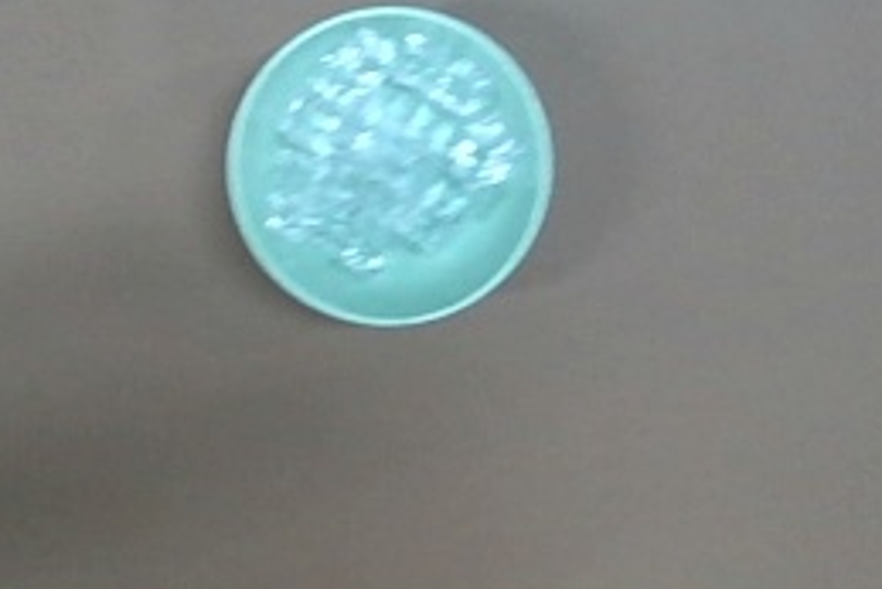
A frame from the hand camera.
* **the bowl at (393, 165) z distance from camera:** 57.4 centimetres
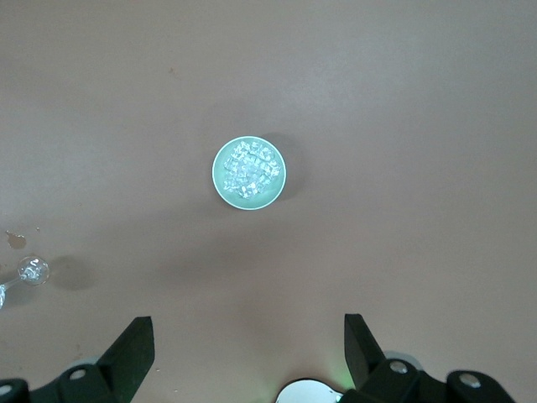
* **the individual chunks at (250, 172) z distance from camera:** 61.0 centimetres
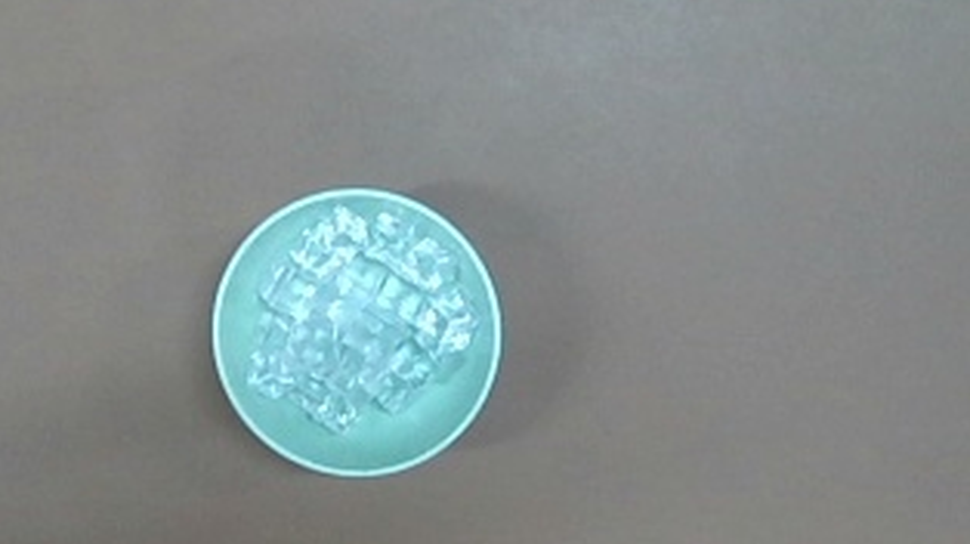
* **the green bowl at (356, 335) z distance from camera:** 57.6 centimetres
